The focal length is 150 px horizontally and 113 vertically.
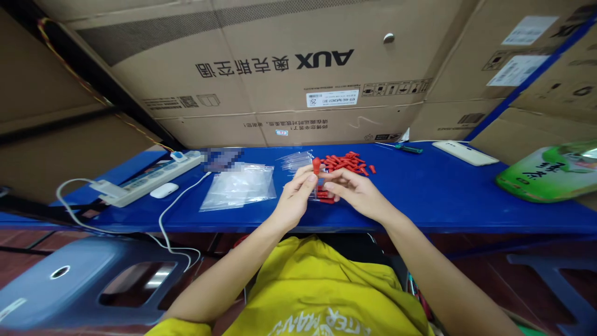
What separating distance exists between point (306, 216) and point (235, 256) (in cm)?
23.5

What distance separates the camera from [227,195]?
0.38 metres

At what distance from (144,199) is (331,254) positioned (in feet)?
1.88

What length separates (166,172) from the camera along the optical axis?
1.499 feet

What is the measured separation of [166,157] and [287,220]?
2.194ft

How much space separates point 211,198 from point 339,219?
14.14 inches

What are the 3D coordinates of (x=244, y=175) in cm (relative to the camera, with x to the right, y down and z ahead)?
(-17.3, 2.5, 44.0)

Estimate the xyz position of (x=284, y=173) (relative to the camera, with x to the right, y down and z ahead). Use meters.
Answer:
(-0.054, 0.017, 0.448)

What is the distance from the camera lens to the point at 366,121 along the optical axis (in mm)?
496

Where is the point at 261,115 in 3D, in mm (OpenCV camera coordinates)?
(-133, -234, 486)

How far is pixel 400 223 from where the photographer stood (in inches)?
9.18

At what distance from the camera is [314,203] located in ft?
1.50

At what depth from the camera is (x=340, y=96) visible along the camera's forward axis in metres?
0.42

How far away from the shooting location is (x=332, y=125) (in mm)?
512

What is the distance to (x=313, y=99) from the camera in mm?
431

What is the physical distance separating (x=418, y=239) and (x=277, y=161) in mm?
414

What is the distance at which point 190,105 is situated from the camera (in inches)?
18.15

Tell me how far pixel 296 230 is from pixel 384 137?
529mm
